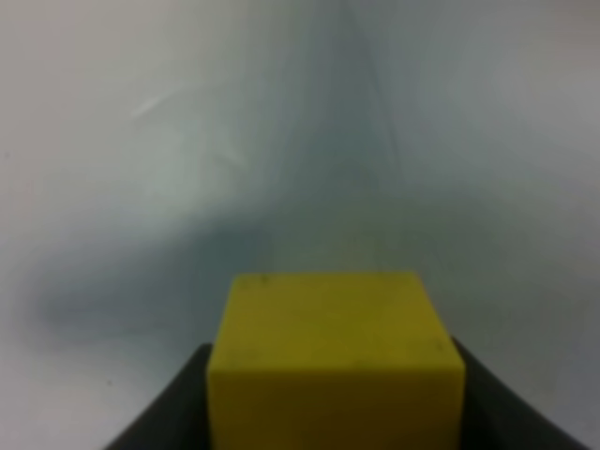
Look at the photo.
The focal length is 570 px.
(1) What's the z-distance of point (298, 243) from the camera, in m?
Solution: roughly 0.162 m
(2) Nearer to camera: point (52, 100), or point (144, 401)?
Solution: point (144, 401)
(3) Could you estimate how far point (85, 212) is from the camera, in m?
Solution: roughly 0.159 m
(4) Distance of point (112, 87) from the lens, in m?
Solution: roughly 0.154 m
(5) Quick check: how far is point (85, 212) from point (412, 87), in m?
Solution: roughly 0.096 m
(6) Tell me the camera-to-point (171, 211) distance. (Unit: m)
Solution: roughly 0.160 m
